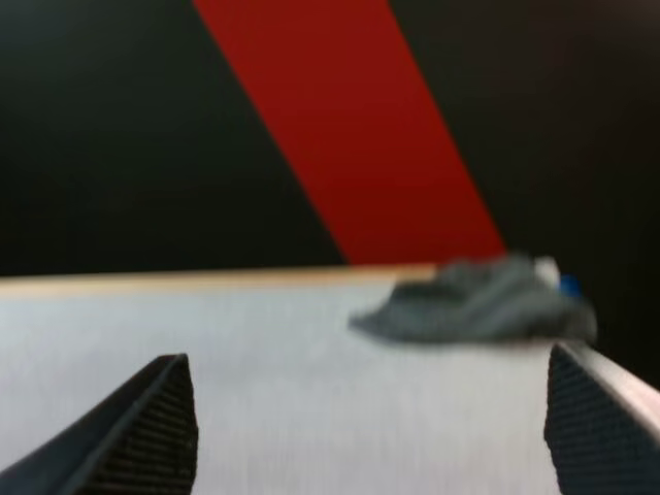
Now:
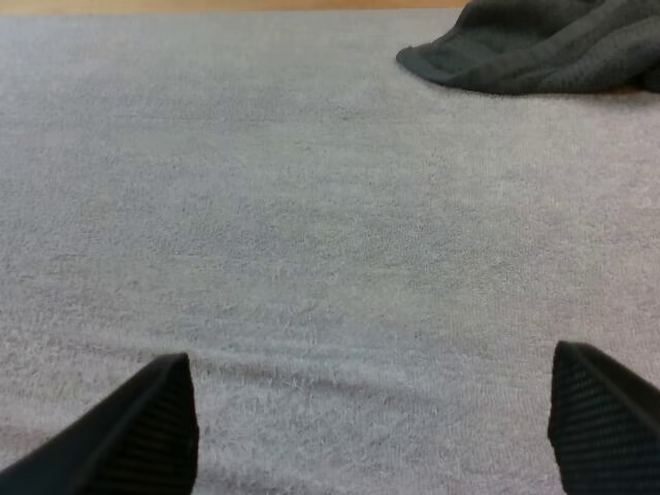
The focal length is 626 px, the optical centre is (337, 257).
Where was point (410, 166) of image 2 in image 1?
[369, 410]
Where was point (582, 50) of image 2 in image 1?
[484, 310]
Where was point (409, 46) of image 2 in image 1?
[356, 314]
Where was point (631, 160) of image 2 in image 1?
[533, 393]
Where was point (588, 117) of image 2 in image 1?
[497, 361]
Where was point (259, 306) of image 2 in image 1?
out of view
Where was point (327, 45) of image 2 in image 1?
[292, 315]
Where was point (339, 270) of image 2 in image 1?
out of view
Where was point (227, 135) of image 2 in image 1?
[218, 395]
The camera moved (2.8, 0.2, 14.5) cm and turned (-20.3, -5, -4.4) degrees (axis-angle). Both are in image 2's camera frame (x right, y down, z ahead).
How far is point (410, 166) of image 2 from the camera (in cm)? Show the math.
Match in image 1: (369, 410)
Lens distortion: small
Without the rotation = (369, 410) rotated by (20.3, 5, 4.4) degrees = (420, 189)
Shift in y = 189 - 166 = 23 px
Pixels from centre = 189 - 257 = -68 px
Depth = (focal length * move down - pixels from centre * move ahead) / shift = (626 * 0.2 - (-68) * 14.5) / 23 = (125.2 - (-986)) / 23 = 1111.2 / 23 = 48.3 cm
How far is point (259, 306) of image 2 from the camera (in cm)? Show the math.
Match in image 1: out of view, so can't triangulate
Estimated depth ~ 41.5 cm
